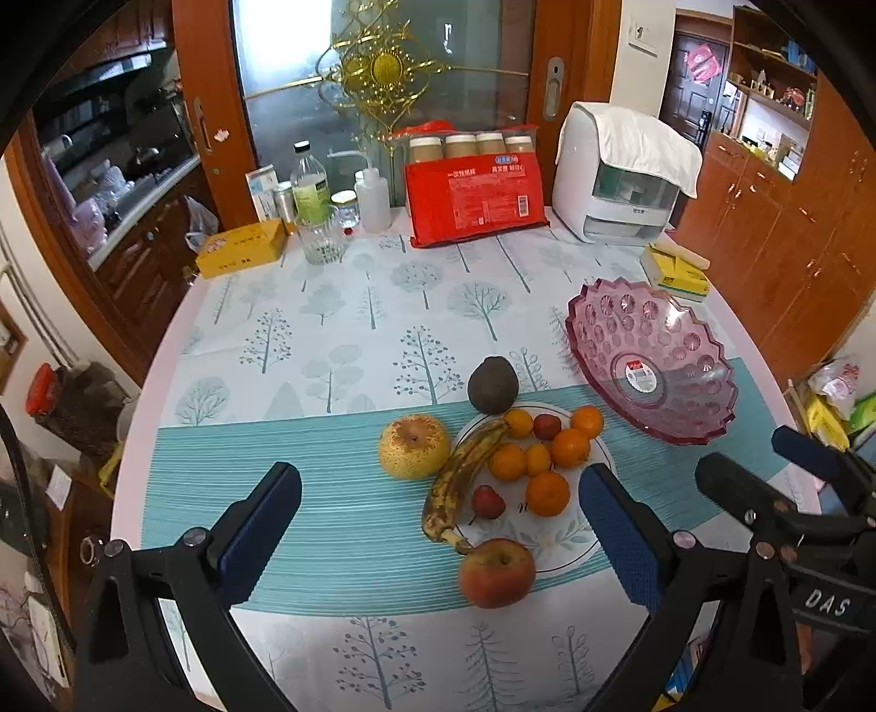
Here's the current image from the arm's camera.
- Measuring each object's horizontal distance from the right edge of the image, which is closer, the speckled yellow pear or the yellow tissue pack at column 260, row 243?
[1] the speckled yellow pear
[2] the yellow tissue pack
- [1] the speckled yellow pear
- Viewed from the camera, which direction does the speckled yellow pear move if it trades places with the yellow tissue pack: left or right?
[1] left
[2] right
- [1] left
- Would the bowl at column 655, row 362 get closer to the centre if the camera's view shifted left?
[1] yes
[2] no
- [2] no
